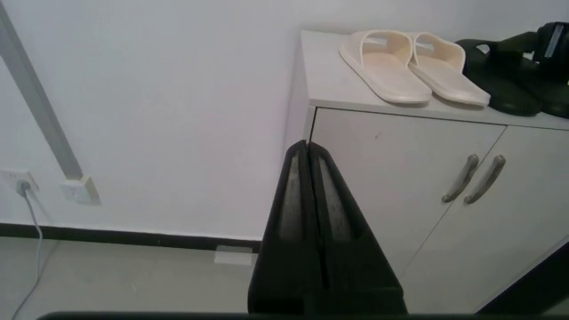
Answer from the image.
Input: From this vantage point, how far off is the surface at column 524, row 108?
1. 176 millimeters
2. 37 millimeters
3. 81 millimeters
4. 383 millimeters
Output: 4
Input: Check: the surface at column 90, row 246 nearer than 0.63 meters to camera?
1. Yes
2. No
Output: 2
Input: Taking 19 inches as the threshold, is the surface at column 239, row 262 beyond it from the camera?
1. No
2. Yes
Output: 2
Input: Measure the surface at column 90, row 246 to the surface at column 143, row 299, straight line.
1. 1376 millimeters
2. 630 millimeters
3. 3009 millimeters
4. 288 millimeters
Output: 4
